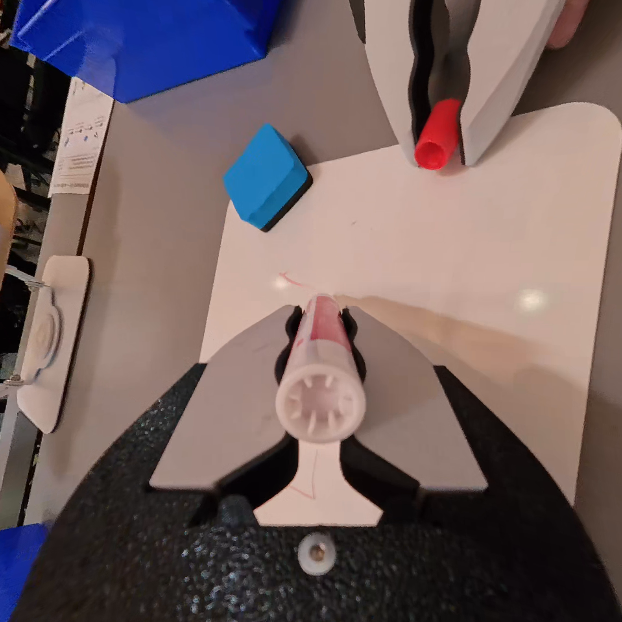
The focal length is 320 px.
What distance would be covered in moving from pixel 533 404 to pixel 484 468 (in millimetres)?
79

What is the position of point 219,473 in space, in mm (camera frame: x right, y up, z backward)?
(-18, -33, -62)

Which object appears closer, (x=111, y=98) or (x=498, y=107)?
(x=498, y=107)

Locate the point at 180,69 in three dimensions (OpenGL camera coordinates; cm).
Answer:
(-12.0, 22.2, -32.1)

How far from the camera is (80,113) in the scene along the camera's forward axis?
0.530 meters

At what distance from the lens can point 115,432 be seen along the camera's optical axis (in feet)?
0.997

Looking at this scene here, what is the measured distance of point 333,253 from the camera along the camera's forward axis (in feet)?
0.634

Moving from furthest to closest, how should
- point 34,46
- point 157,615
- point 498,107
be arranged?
point 34,46 > point 498,107 > point 157,615

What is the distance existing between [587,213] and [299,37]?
0.236 meters

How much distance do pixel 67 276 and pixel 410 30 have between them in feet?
1.577

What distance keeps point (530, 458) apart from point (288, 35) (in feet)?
1.035

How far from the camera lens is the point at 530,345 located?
126mm

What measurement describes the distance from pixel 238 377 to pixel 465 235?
0.407 ft

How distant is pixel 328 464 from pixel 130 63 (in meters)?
0.402

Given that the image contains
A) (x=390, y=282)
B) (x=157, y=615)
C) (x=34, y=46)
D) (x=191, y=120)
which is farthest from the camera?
(x=34, y=46)

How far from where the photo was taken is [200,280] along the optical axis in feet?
0.882

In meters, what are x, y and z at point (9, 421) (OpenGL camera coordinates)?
(-0.465, -0.176, -0.492)

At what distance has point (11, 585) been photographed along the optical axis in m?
0.254

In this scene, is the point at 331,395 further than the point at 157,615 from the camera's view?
Yes

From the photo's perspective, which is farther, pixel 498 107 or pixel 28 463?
pixel 28 463

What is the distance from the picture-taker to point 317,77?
0.232 meters

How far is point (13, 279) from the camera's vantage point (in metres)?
1.495

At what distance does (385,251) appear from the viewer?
0.568ft
